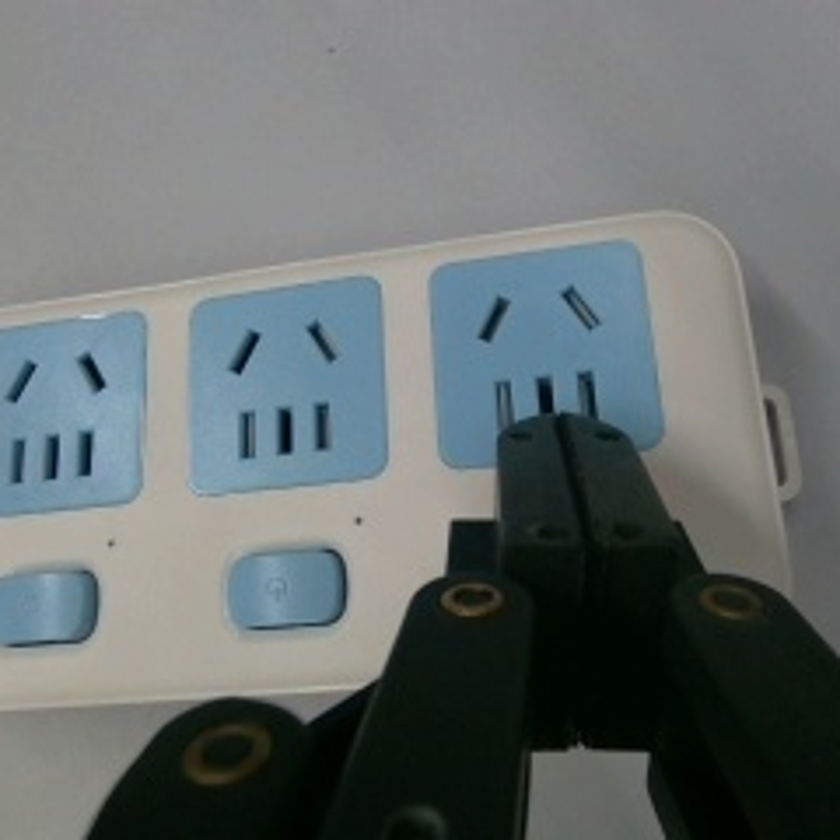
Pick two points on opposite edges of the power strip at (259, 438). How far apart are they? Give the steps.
True size ≈ 6.9 cm
Edges: (235, 274), (297, 689)
Apparent size = √((297 - 235)² + (689 - 274)²) = 420 px
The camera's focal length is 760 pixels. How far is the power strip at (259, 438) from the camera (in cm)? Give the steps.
Depth = focal length × true size / apparent size = 760 × 6.9 / 420 = 12.5 cm
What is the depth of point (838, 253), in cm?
14.3
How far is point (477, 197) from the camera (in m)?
0.158
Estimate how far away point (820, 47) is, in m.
0.153
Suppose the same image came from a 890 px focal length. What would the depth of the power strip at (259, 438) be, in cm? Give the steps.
Depth = focal length × true size / apparent size = 890 × 6.9 / 420 = 14.6 cm
